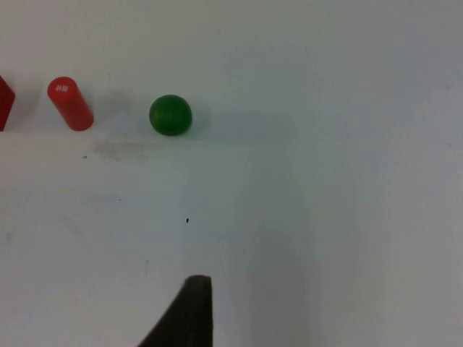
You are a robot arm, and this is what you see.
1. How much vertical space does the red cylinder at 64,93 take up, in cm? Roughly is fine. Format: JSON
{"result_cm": 6}
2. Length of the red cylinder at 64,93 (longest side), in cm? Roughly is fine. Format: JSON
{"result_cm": 6}
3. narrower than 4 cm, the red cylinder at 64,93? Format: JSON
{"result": true}
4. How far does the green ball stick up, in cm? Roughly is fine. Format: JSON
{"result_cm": 4}
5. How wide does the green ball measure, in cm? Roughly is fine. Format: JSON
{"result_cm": 4}
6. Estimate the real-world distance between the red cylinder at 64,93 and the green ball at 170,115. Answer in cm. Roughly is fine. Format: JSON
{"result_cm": 10}
